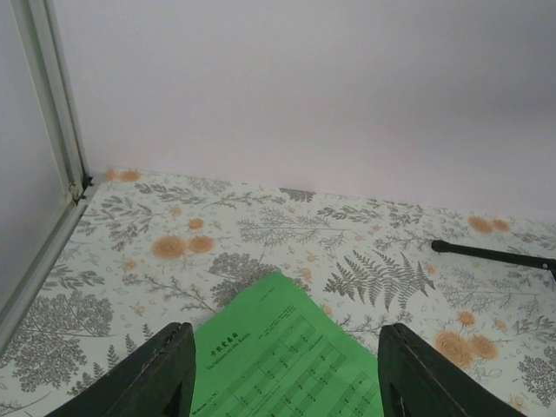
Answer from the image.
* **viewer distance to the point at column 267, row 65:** 0.477 m
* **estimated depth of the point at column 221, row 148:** 0.561 m
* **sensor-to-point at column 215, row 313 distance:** 0.421 m
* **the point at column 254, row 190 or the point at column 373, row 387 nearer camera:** The point at column 373, row 387
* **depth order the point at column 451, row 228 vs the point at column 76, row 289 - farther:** The point at column 451, row 228
